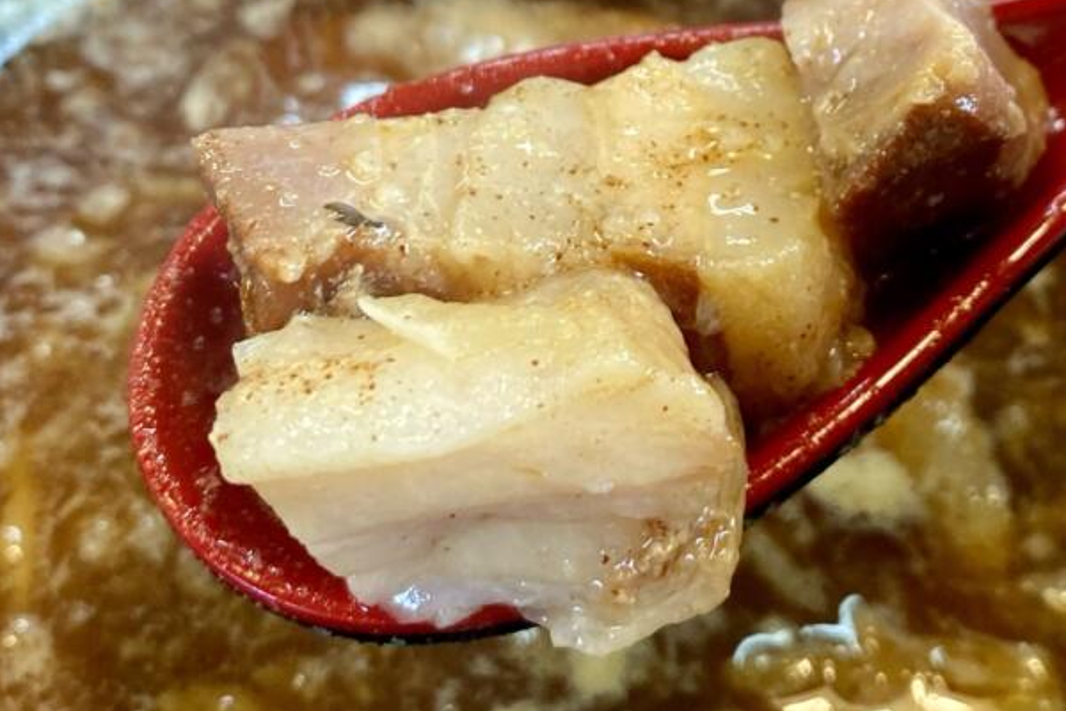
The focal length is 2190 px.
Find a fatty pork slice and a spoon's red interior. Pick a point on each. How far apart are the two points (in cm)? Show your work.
Fatty pork slice: at (569, 210), depth ≈ 14.1 cm
Spoon's red interior: at (217, 324), depth ≈ 15.2 cm
Offset in the image plane ≈ 2.6 cm
Depth offset = 15.2 − 14.1 = 1.1 cm
Straight-line distance = √(offset in the image plane² + depth offset²) = √(2.6² + 1.1²) = 2.8 cm
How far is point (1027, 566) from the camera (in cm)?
16.0
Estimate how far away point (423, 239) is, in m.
0.14
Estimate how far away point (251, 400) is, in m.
0.13
